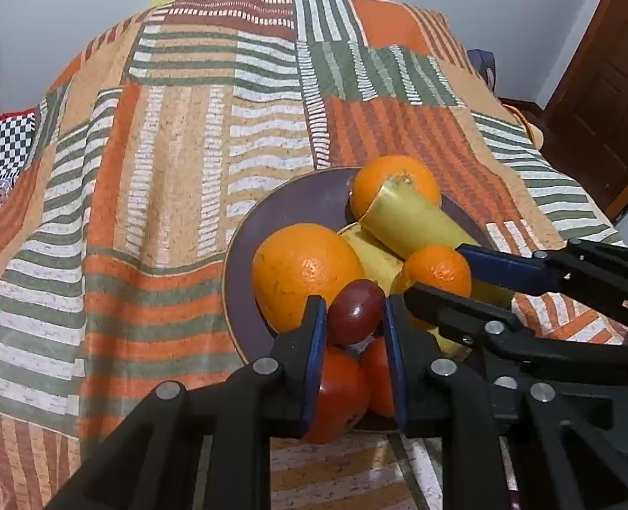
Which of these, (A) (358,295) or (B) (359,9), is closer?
(A) (358,295)

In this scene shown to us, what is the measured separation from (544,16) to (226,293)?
6.626 ft

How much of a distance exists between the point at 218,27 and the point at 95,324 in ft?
1.119

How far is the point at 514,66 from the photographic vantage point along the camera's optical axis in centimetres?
137.3

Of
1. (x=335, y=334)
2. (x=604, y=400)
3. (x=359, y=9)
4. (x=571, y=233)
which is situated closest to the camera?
(x=604, y=400)

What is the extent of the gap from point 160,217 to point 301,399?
202 mm

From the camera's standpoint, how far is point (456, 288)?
14.1cm

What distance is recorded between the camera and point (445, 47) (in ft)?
1.409

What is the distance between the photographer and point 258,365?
83 millimetres

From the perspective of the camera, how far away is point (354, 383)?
132 millimetres

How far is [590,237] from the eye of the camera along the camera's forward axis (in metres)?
0.261

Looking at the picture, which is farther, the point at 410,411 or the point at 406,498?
the point at 406,498

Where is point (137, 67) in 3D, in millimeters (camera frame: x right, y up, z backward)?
(-193, 185, -262)

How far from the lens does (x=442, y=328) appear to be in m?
0.120

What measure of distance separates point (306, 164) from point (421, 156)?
0.117 m

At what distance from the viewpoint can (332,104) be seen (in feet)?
1.013

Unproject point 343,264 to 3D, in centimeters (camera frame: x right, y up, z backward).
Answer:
(1.4, -0.4, -15.5)

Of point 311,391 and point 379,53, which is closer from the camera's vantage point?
point 311,391

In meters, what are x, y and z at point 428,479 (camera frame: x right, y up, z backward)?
(0.058, -0.129, -0.143)

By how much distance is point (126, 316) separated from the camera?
0.181 meters

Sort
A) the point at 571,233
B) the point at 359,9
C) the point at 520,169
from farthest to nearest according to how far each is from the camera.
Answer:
the point at 359,9
the point at 520,169
the point at 571,233

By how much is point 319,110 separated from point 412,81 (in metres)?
0.153

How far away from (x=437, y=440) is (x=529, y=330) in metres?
0.101
